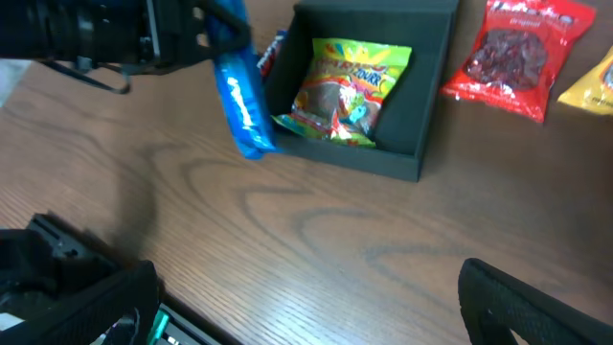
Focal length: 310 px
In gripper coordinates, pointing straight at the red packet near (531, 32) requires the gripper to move up.
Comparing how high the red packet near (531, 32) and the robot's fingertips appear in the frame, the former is higher.
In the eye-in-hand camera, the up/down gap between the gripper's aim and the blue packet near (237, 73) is 1.3 inches up.
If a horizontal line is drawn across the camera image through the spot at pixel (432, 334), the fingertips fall above it.
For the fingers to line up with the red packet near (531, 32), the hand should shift 10.2 inches right.
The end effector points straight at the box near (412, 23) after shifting 5.0 inches right and 3.1 inches up.
